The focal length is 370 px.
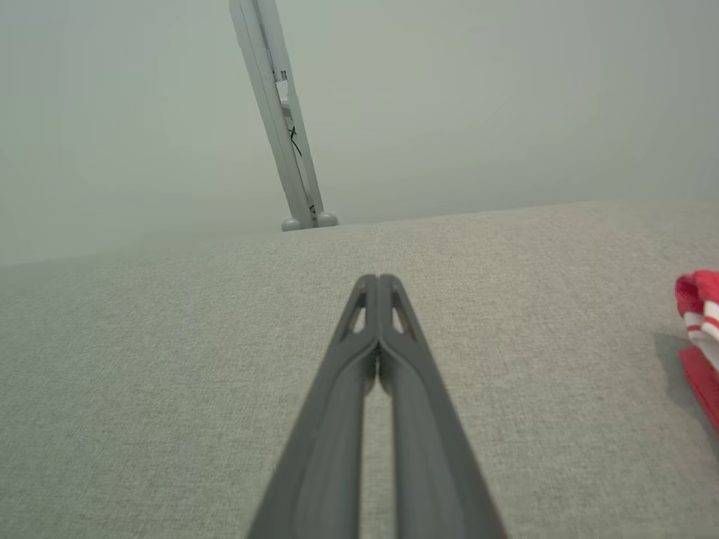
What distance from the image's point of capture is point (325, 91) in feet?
2.017

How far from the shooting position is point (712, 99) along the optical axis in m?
0.526

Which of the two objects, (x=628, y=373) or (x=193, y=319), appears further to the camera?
(x=193, y=319)

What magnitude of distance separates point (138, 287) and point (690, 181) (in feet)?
2.793

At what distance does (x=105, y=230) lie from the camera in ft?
2.638

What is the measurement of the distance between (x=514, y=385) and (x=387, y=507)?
0.094m

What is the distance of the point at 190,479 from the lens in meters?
0.193

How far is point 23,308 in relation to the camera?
0.383m

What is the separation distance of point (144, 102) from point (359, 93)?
372 mm

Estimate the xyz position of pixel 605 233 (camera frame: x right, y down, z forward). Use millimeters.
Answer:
(224, -33, 320)

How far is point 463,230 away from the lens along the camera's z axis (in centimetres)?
36.9

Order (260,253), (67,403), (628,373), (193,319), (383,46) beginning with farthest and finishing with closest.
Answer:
(383,46)
(260,253)
(193,319)
(67,403)
(628,373)

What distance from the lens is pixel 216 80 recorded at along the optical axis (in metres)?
0.613

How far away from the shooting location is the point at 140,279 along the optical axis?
1.263 feet

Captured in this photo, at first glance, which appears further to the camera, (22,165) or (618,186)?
(22,165)

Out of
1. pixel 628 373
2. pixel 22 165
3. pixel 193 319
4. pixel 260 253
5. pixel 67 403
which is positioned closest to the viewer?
pixel 628 373

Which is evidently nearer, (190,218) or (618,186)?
(618,186)

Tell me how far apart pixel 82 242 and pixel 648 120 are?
1135 millimetres

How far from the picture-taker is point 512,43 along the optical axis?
1.760ft

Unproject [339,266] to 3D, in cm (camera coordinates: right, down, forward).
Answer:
(-1.8, -0.3, 34.0)

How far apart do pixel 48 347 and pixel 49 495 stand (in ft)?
0.501

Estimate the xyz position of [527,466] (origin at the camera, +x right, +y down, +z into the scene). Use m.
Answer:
(0.079, 0.094, 0.169)

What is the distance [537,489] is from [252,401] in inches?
6.33
